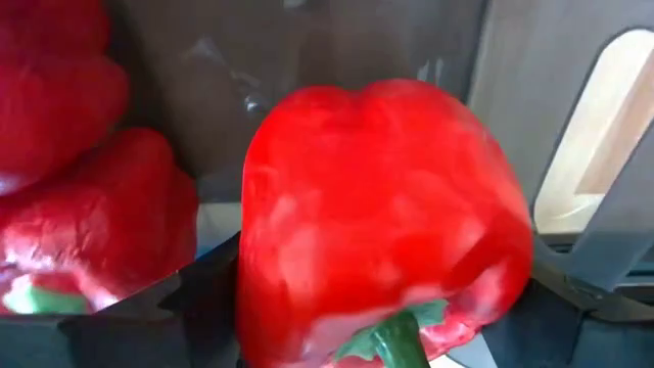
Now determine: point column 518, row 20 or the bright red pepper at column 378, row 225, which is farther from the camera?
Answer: Point column 518, row 20
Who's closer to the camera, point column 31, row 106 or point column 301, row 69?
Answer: Point column 31, row 106
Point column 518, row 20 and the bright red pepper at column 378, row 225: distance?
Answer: 10.4 centimetres
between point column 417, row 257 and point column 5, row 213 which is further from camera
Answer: Point column 5, row 213
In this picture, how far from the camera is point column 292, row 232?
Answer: 6.5 centimetres
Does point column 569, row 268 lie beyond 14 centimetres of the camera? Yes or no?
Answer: Yes
